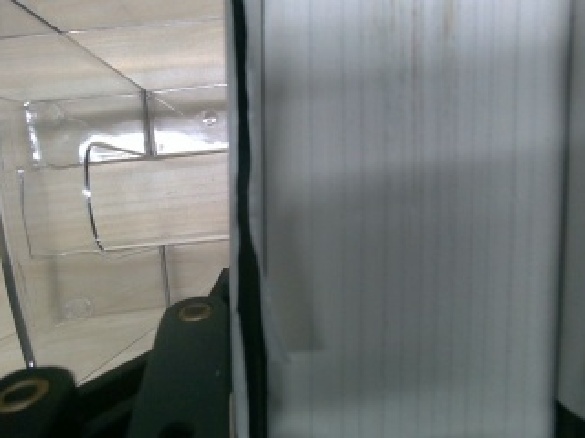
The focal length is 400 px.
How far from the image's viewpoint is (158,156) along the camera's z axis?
255 mm

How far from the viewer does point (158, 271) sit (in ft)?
0.85

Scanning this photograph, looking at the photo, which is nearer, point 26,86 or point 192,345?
point 192,345

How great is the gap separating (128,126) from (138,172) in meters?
0.03

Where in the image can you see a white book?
(421, 219)

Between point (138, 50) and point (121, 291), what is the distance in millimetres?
152

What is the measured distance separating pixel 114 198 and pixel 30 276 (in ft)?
0.24

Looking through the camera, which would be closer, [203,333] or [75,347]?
[203,333]

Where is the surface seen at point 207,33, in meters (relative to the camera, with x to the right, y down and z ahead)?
(-0.052, -0.116, 0.250)

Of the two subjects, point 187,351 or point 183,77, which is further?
point 183,77

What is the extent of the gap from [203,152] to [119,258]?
0.282 ft

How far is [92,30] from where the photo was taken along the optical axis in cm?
25.2

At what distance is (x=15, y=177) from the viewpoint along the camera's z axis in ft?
0.85

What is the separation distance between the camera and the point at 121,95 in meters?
0.25

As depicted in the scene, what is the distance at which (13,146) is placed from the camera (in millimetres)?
257

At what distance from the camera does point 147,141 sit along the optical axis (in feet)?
0.83

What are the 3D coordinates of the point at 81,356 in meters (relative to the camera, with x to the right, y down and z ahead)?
(-0.135, 0.089, 0.263)

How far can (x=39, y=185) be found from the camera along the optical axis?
0.847 ft
